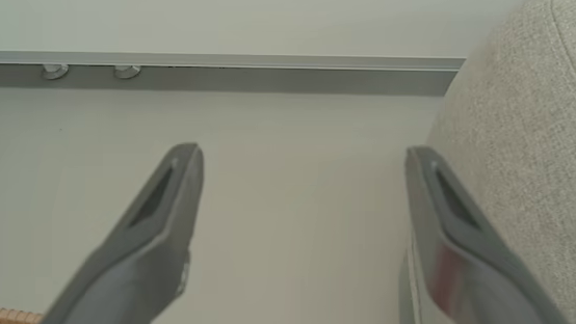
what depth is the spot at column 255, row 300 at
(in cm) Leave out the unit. 51.2
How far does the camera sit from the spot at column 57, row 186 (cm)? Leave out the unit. 61.3
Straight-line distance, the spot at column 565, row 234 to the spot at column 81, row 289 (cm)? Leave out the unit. 18.5
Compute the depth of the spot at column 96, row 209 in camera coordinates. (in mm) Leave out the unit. 588
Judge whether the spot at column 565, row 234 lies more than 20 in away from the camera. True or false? False.
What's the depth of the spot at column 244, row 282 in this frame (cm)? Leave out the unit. 52.4
